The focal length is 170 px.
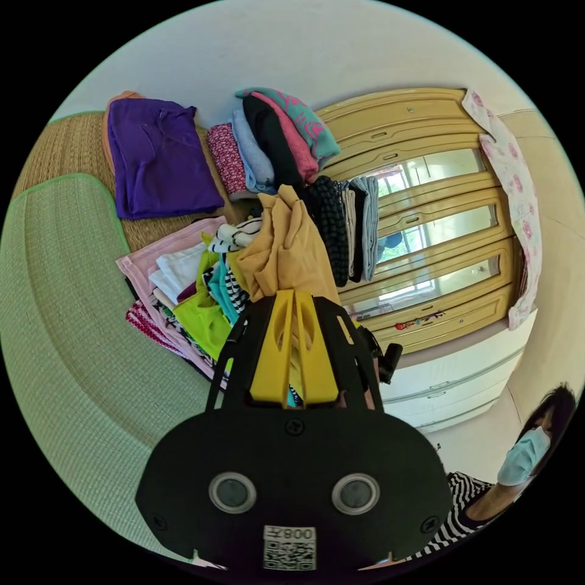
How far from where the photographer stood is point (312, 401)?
62mm

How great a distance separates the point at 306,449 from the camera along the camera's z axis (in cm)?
4.1

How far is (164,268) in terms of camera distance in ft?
0.858

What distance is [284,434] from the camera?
4.5 cm

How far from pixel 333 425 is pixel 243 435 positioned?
3.0 centimetres

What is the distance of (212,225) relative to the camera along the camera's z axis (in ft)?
1.536

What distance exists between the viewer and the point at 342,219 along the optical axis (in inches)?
27.07

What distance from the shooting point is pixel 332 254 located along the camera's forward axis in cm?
74.1

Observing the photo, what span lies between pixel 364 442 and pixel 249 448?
0.037m

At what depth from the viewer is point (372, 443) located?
40mm

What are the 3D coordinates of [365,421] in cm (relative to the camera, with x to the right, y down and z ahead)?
(2.4, 4.2, 4.7)

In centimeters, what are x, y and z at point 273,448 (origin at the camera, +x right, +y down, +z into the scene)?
(-0.7, 4.6, 4.1)

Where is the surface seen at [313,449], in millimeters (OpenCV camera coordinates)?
(6, 46, 40)

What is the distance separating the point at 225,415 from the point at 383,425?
0.182 ft

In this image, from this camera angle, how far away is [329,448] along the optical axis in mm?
40
